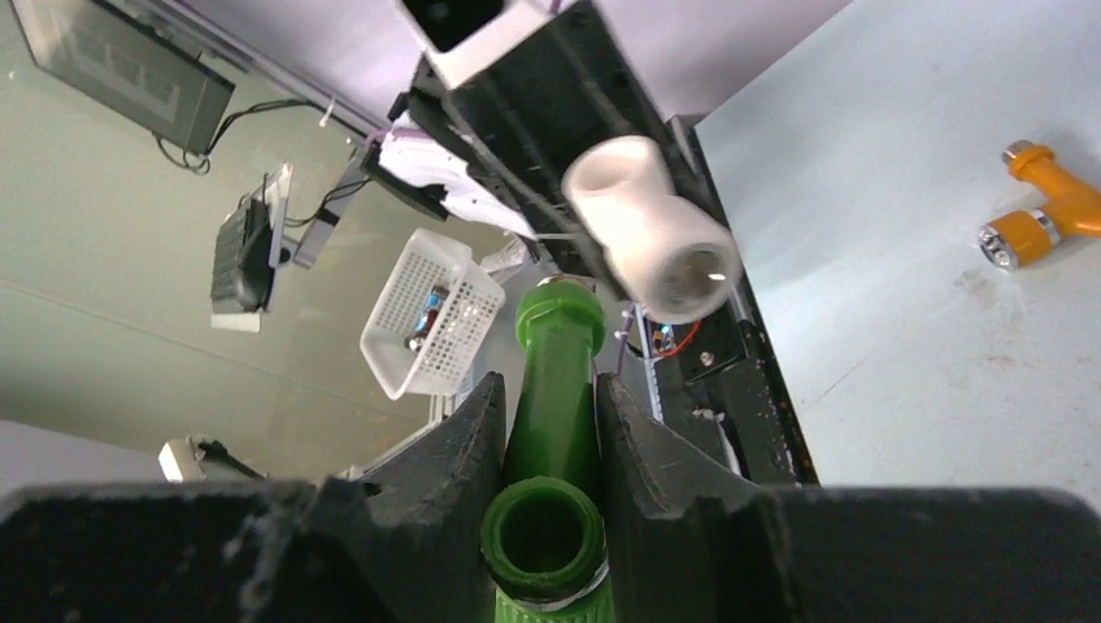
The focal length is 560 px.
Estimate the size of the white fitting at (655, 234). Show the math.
Real size ≈ 7.3 cm
Opposite edges: (587, 151), (716, 308)
Apparent size = √((716 − 587)² + (308 − 151)²) = 203 px
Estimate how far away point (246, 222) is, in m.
0.698
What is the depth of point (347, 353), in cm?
156.4
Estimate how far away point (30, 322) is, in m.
1.328
